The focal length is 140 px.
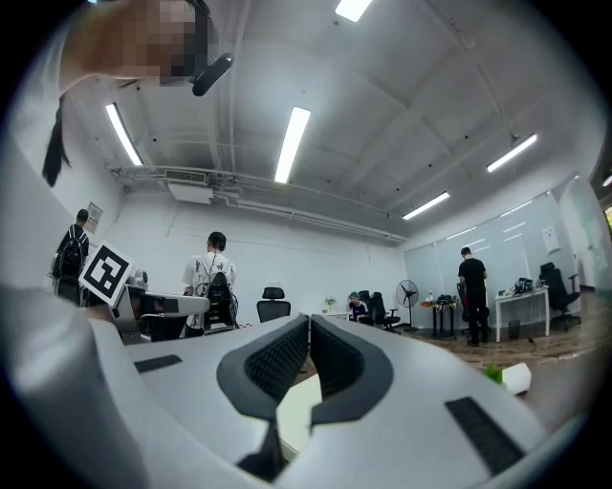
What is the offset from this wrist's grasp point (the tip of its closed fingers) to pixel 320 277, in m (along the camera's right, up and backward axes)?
(0.271, -0.691, -3.121)

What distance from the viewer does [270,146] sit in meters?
2.35

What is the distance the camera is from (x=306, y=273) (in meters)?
3.15

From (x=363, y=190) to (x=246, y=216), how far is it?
3045 mm

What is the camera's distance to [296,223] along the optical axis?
3456mm

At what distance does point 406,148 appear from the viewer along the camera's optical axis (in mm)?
2255

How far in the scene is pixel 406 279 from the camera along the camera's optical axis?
389.7 cm

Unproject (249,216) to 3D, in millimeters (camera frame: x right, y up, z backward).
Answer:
(-1366, 650, -3106)

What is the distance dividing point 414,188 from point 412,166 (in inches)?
22.48

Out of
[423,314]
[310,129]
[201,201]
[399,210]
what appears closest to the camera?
[310,129]

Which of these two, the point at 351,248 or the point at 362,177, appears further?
the point at 351,248

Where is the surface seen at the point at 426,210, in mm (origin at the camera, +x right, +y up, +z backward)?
(3509, 1033, -3585)

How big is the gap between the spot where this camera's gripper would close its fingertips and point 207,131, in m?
2.80

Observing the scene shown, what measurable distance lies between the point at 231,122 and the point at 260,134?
0.56m

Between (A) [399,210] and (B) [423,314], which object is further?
(A) [399,210]

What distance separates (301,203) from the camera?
137.04 inches

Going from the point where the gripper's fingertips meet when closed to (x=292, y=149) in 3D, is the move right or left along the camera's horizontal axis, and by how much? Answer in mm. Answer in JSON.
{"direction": "left", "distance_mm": 206}

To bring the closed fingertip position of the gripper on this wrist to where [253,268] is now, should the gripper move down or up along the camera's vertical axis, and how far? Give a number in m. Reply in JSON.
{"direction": "down", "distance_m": 0.436}

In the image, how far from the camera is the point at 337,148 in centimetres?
248.0

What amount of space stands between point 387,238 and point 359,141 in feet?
9.13

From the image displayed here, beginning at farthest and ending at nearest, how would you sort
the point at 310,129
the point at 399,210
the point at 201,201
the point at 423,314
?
the point at 399,210, the point at 423,314, the point at 201,201, the point at 310,129

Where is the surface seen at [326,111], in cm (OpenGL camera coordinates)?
(27.5, 212.5, -179.5)

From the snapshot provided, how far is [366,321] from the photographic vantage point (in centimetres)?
274.1

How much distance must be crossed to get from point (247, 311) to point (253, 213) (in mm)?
2123

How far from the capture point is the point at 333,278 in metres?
3.32

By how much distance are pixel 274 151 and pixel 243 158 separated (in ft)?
2.25

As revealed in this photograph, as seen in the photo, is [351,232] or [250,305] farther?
[351,232]
